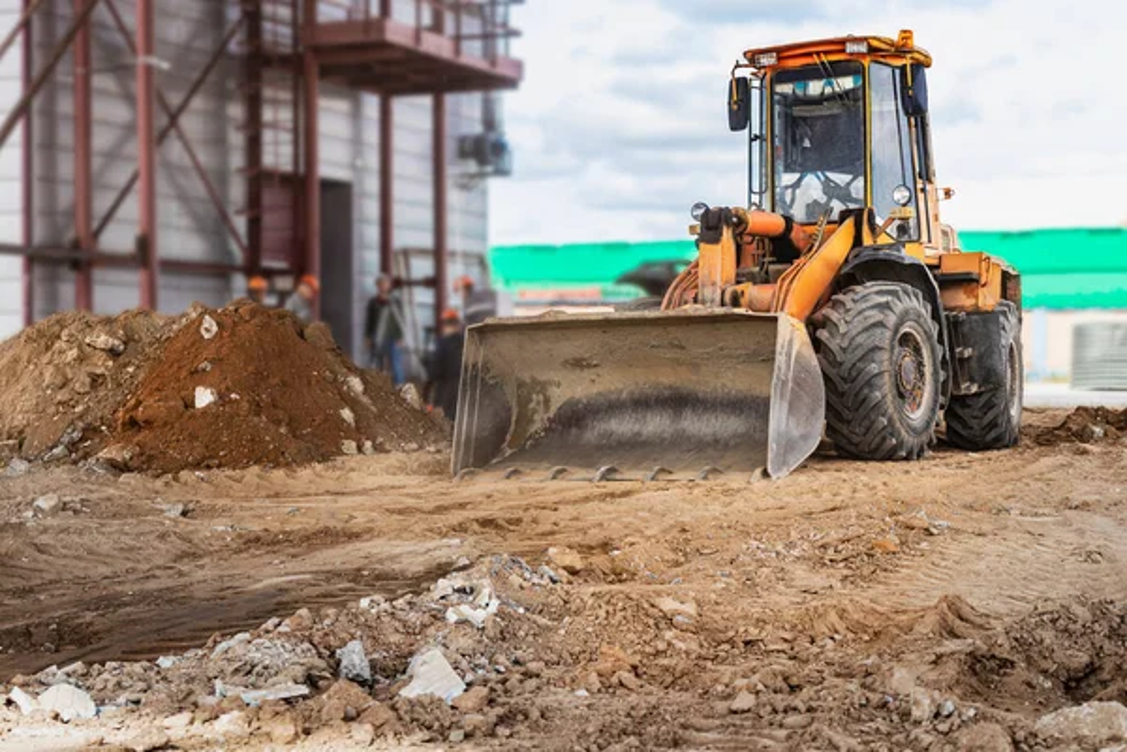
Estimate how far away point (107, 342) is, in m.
12.969
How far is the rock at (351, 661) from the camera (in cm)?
557.0
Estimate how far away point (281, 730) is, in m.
5.012
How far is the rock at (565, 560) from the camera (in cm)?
718.8
